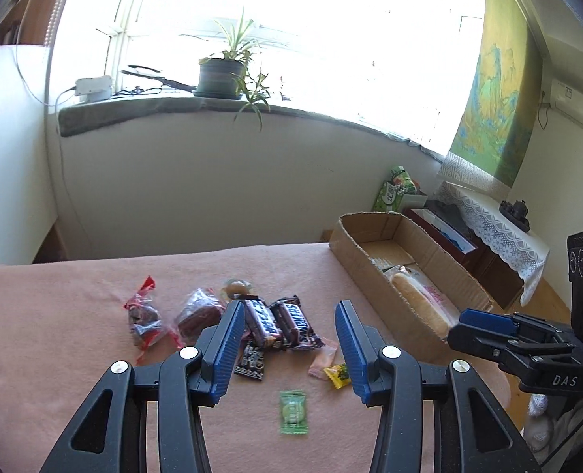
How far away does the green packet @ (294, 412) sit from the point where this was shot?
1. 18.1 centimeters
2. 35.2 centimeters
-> 1. 18.1 centimeters
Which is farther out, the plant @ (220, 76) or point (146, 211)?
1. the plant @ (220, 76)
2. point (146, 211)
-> 2. point (146, 211)
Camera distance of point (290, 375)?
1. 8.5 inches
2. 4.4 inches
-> 1. 8.5 inches
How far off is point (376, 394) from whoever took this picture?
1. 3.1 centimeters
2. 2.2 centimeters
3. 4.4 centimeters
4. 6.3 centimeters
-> 4. 6.3 centimeters
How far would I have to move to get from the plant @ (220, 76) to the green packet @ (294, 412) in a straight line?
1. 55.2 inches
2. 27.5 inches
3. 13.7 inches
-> 2. 27.5 inches
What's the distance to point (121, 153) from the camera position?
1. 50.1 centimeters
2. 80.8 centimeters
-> 1. 50.1 centimeters
